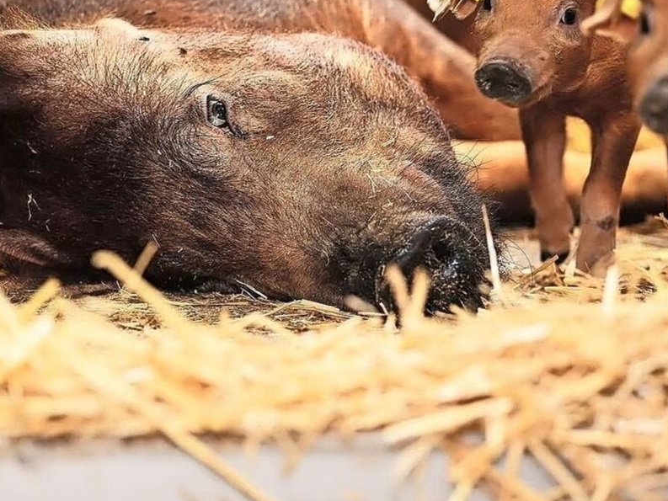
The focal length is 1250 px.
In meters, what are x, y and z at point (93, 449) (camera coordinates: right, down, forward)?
(-0.33, 0.28, 1.75)

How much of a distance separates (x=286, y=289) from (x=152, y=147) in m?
0.44

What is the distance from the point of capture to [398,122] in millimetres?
2817

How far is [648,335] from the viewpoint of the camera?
1740 mm

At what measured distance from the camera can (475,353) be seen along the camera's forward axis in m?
1.73

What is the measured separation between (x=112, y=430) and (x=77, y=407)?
0.19 ft

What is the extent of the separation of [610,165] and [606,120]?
10 centimetres

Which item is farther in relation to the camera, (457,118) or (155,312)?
(457,118)

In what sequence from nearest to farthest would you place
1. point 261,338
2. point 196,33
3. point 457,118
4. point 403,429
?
point 403,429, point 261,338, point 196,33, point 457,118

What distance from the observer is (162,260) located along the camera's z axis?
2.72 meters

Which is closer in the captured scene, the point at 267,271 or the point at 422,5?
the point at 267,271

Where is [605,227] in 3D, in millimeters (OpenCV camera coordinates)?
(586, -49, 2682)

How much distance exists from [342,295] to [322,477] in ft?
2.51

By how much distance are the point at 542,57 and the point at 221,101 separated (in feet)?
2.52

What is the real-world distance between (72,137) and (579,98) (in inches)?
44.4

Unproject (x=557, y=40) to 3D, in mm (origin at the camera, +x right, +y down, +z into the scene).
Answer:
(429, -403, 2382)

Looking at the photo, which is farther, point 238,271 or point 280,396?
point 238,271

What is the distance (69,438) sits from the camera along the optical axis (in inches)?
69.1

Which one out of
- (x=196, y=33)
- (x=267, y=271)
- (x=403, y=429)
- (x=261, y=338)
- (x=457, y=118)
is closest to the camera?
(x=403, y=429)

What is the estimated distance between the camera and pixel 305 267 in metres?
2.53

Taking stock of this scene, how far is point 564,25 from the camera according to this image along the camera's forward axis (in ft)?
7.85

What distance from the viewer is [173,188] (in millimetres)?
2678

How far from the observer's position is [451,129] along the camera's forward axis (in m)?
3.94
